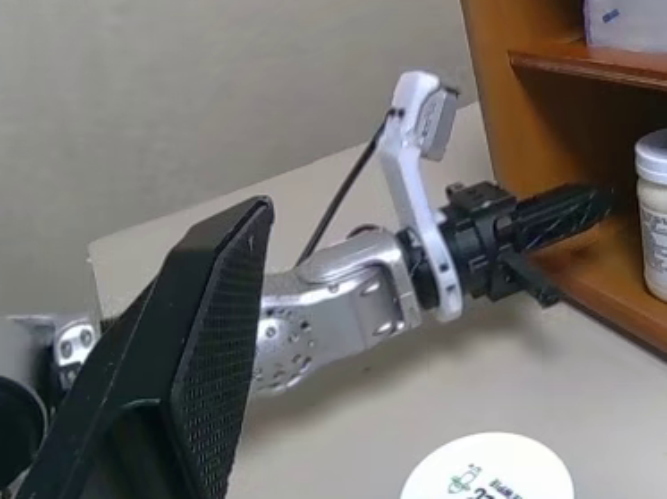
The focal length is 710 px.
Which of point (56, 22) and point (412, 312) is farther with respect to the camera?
point (56, 22)

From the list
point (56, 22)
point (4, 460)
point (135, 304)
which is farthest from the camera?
point (56, 22)

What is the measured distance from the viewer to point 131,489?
0.074 metres

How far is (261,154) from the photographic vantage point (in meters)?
0.937

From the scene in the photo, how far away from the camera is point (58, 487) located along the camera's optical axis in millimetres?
67

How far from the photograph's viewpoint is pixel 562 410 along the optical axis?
35.0 centimetres

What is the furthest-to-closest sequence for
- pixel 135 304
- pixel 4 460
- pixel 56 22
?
pixel 56 22 > pixel 4 460 > pixel 135 304

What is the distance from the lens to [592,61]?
13.07 inches

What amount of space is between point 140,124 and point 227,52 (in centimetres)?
13.9

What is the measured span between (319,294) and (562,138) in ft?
0.610

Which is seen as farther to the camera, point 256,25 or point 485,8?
point 256,25

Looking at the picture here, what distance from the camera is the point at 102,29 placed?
843 mm

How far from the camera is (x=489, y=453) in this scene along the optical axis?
0.795 ft

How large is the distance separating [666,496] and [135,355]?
11.15 inches

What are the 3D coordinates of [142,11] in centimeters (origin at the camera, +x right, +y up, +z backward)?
(-22.7, 28.4, -84.5)

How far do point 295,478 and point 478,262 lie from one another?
14.1cm

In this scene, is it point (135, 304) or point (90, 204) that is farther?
point (90, 204)

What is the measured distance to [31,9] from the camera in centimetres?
82.1

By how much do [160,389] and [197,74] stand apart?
857 mm

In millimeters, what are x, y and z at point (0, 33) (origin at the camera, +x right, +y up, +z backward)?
(-375, 247, -822)

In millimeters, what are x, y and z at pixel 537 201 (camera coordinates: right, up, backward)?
(110, 26, -370)

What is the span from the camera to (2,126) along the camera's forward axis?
85.6 cm

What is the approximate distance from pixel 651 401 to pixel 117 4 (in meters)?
0.742
